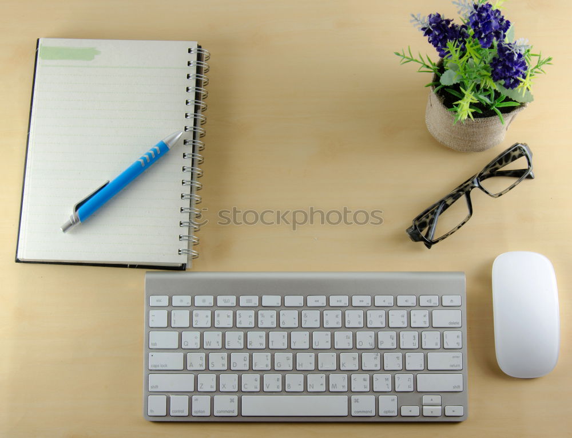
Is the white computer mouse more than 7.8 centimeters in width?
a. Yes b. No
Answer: b
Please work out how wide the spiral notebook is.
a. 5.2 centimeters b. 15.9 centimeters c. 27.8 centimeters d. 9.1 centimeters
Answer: b
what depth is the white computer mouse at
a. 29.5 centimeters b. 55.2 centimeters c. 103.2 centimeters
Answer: b
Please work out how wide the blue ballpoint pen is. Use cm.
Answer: 1.1 centimeters
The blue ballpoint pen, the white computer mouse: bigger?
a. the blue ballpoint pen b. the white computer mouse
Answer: a
